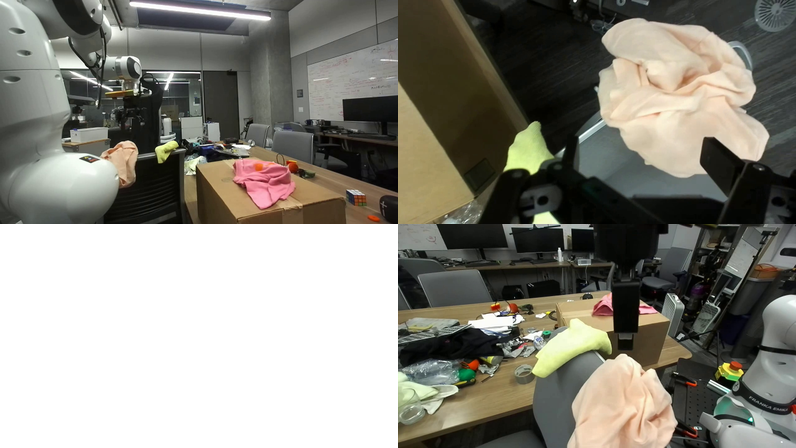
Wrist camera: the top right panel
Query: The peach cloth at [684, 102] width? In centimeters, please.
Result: 16.4 cm
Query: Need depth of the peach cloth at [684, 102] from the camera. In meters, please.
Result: 0.209 m
